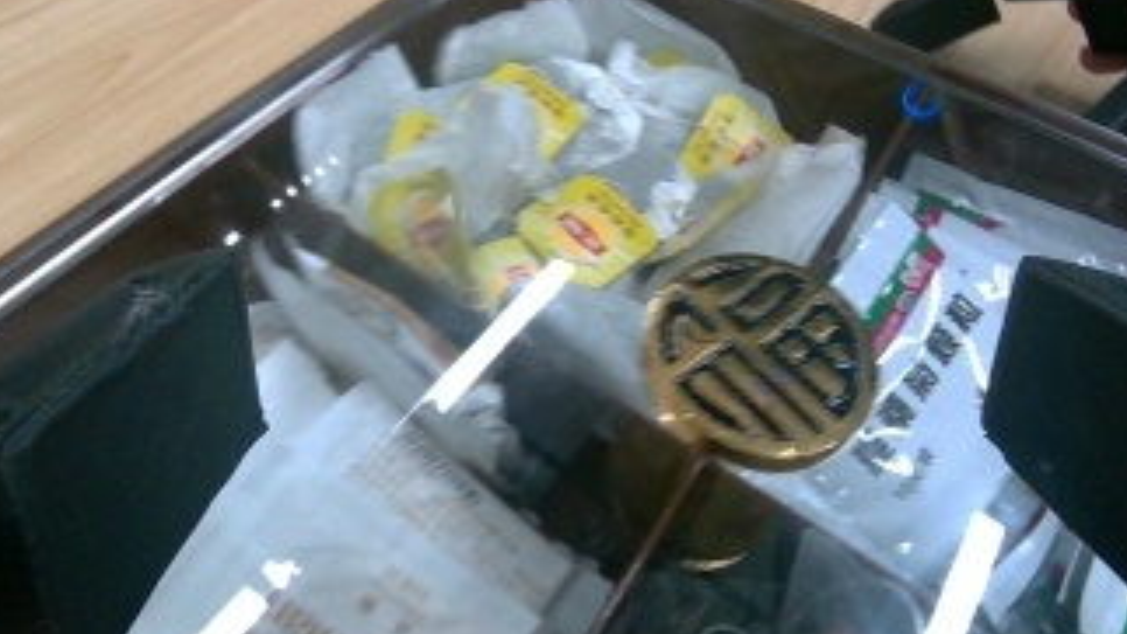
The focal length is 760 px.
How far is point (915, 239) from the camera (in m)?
0.16
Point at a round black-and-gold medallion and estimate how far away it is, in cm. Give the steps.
Location: (757, 362)
Endpoints: (645, 362), (873, 362)
Apparent size = 873 − 645 = 228 px
True size ≈ 3.2 cm
Depth = focal length × true size / apparent size = 760 × 3.2 / 228 = 10.7 cm
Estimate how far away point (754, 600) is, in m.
0.13
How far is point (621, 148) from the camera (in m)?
0.21
